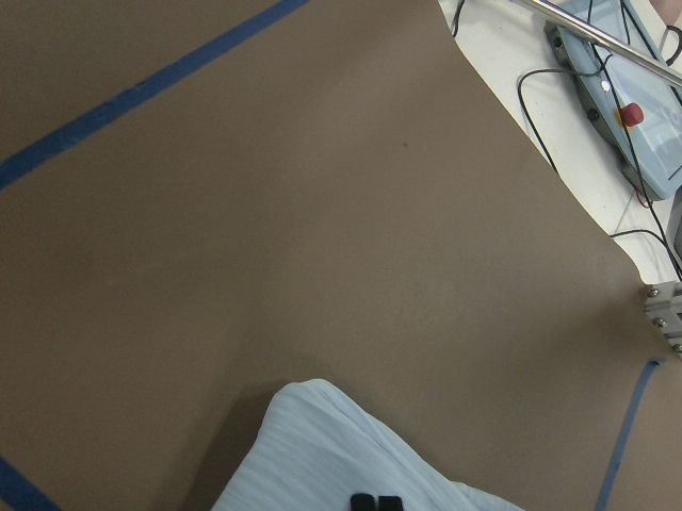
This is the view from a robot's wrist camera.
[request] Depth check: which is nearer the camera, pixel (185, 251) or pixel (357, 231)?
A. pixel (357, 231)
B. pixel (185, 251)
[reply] B.
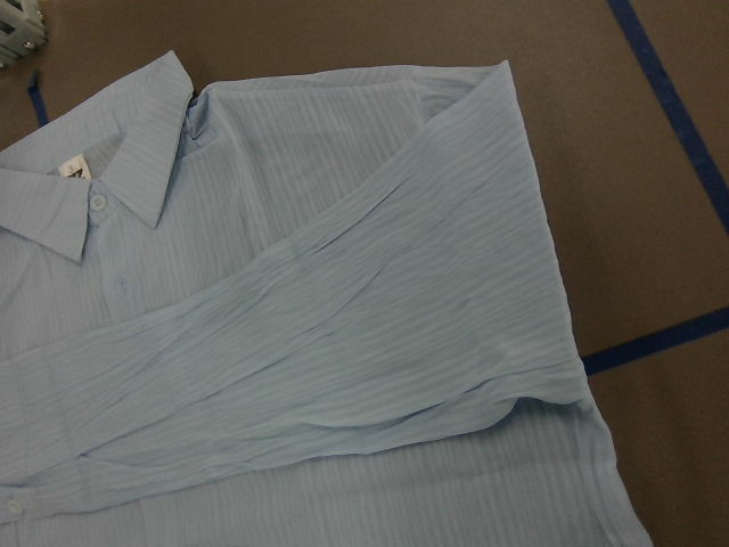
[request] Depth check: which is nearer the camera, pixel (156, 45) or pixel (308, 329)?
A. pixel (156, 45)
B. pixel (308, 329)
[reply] B.
